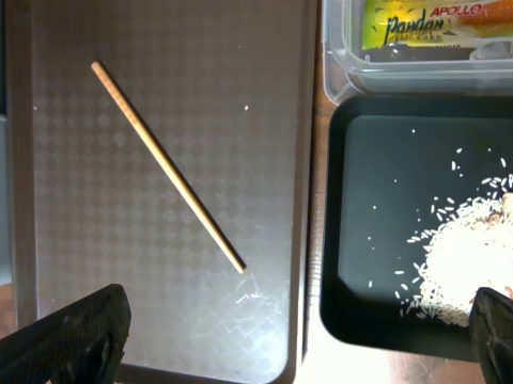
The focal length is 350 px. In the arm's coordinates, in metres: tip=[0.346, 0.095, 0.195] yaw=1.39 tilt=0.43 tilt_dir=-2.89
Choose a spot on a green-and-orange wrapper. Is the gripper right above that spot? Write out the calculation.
Green-and-orange wrapper: at (460, 24)
Spot straight below the gripper: (340, 222)
Gap right in the picture: about 0.083 m
Gap up in the picture: about 0.146 m
Picture right, in the arm's axes = (cos(yaw), sin(yaw)) = (cos(1.39), sin(1.39)) = (0.180, 0.984)
Picture up, in the arm's axes = (-sin(yaw), cos(yaw)) = (-0.984, 0.180)
Move = gap right * picture right + gap up * picture up = 0.083 * (0.180, 0.984) + 0.146 * (-0.984, 0.180) = (-0.129, 0.108) m
New position = tip + move = (0.346, 0.095) + (-0.129, 0.108) = (0.217, 0.203) m
Distance to move = sqrt((-0.129)^2 + 0.108^2) = 0.168 m
Lined up (within 0.02 m)? 0.168 >= 0.02, so no
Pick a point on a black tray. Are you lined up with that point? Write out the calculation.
Black tray: at (384, 213)
Spot straight below the gripper: (340, 222)
Gap right in the picture: about 0.035 m
Gap up in the picture: about 0.007 m
Picture right, in the arm's axes = (cos(yaw), sin(yaw)) = (cos(1.39), sin(1.39)) = (0.180, 0.984)
Picture up, in the arm's axes = (-sin(yaw), cos(yaw)) = (-0.984, 0.180)
Move = gap right * picture right + gap up * picture up = 0.035 * (0.180, 0.984) + 0.007 * (-0.984, 0.180) = (-0.001, 0.036) m
New position = tip + move = (0.346, 0.095) + (-0.001, 0.036) = (0.345, 0.131) m
Distance to move = sqrt((-0.001)^2 + 0.036^2) = 0.036 m
Lined up (within 0.02 m)? 0.036 >= 0.02, so no
